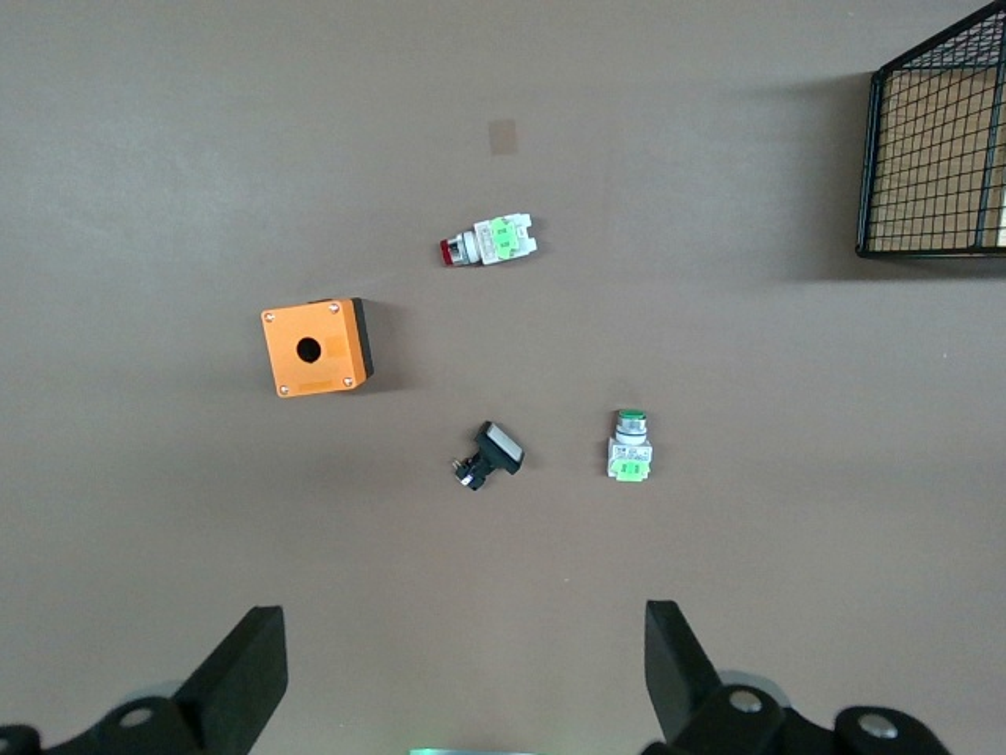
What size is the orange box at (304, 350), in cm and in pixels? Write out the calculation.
Actual span ≈ 8.5 cm
Edges: (269, 356), (366, 340)
Span in the image = √((366 - 269)² + (356 - 340)²) = 98 px
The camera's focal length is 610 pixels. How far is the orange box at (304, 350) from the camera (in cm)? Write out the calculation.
Distance from the camera = focal length × actual span / span in the image = 610 × 8.5 / 98 = 52.9 cm
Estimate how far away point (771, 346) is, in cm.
56.9
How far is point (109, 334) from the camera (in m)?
0.590
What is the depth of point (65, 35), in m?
0.538
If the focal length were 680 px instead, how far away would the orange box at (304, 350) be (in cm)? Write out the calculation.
Distance from the camera = focal length × actual span / span in the image = 680 × 8.5 / 98 = 59.0 cm
